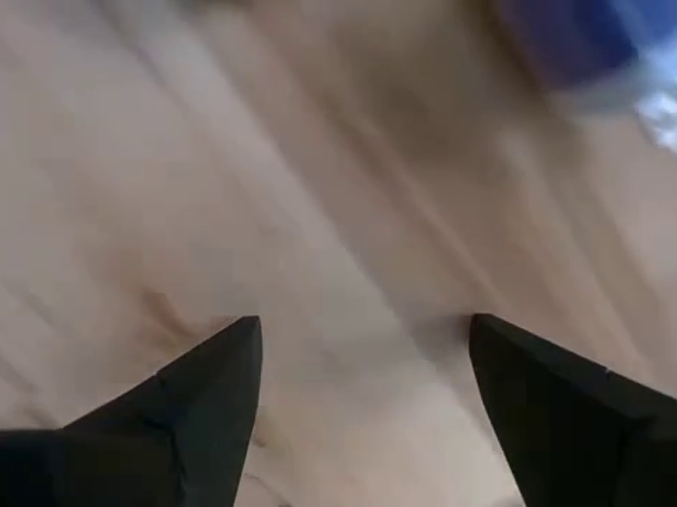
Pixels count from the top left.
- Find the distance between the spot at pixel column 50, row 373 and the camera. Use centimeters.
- 11.8 cm.
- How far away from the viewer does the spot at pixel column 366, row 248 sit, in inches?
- 4.2 in.
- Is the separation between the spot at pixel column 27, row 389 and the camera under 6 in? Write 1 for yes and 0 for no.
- 1
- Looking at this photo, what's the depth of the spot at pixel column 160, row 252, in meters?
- 0.107 m.
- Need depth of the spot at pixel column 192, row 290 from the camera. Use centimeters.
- 11.0 cm.
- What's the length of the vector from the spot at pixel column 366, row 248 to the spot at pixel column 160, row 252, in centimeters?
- 4.8 cm.
